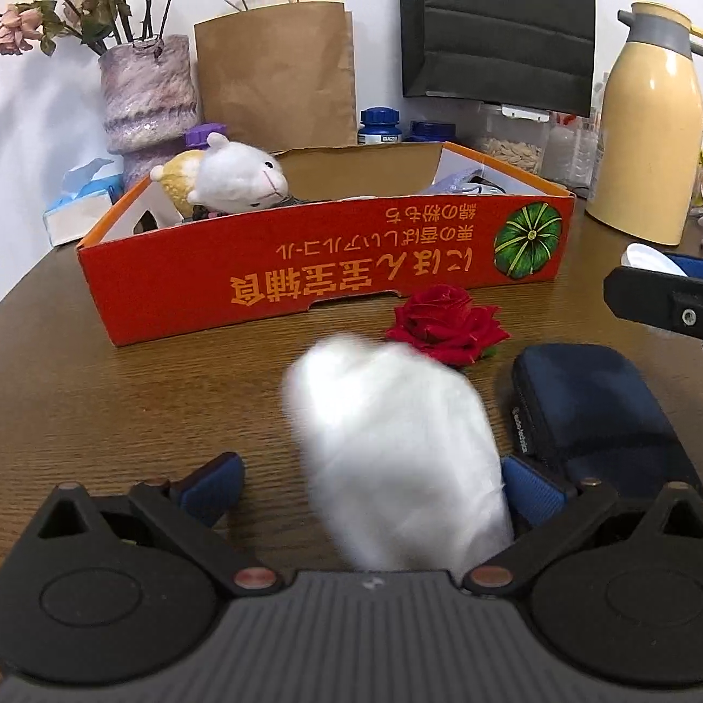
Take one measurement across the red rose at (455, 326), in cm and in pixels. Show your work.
Real size ≈ 5.0 cm
Opposite edges: (403, 304), (494, 344)
Apparent size = √((494 − 403)² + (344 − 304)²) = 99 px
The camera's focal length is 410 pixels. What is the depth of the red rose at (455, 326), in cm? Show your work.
Depth = focal length × real size / apparent size = 410 × 5.0 / 99 = 20.7 cm
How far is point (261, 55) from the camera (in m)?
0.394
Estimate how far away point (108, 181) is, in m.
0.419
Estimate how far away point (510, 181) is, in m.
0.318
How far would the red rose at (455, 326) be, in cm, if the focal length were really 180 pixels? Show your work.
Depth = focal length × real size / apparent size = 180 × 5.0 / 99 = 9.1 cm
